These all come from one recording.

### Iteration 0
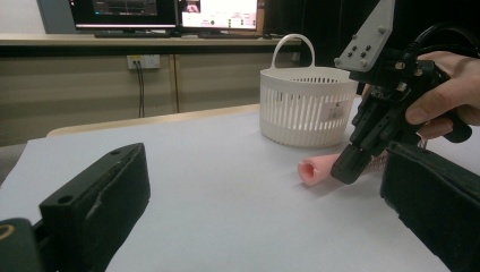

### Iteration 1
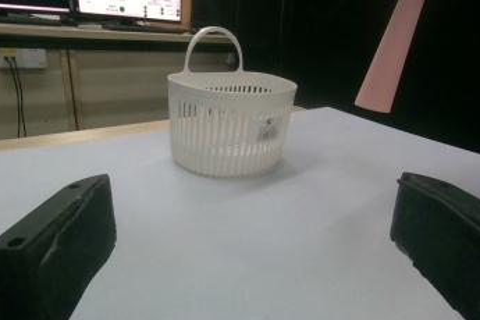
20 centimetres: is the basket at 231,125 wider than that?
No
